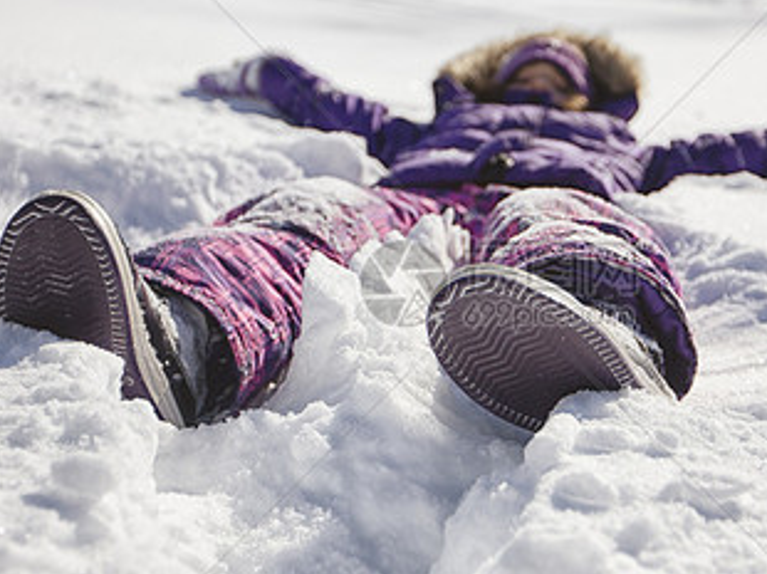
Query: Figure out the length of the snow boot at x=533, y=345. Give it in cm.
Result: 21.6 centimeters
